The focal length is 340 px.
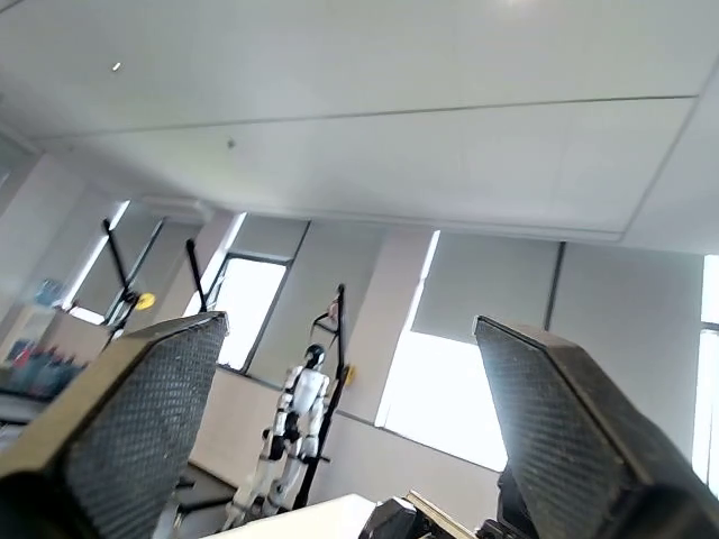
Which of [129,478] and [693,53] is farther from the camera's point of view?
[693,53]

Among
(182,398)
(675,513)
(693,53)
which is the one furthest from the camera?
(693,53)

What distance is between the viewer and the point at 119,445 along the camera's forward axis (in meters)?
0.055

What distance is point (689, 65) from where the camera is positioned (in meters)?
1.216

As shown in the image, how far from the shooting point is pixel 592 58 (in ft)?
4.322

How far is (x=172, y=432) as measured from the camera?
7.3cm

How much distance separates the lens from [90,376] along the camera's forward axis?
56 millimetres

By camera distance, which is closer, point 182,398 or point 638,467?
point 638,467

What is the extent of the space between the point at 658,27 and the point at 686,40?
4.36 inches

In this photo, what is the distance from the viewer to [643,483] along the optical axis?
4.2 centimetres

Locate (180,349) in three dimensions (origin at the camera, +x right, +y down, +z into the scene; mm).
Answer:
(-38, 12, 74)

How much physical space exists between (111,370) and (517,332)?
0.261 ft

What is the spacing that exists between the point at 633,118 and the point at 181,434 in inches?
80.05

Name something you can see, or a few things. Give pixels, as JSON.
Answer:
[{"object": "windows", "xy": [449, 394]}]

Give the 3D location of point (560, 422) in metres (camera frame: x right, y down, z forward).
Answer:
(0.035, 0.023, 0.060)

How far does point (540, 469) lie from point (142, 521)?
0.252ft

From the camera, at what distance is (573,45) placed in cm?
129.8

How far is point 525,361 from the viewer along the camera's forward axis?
0.073 metres
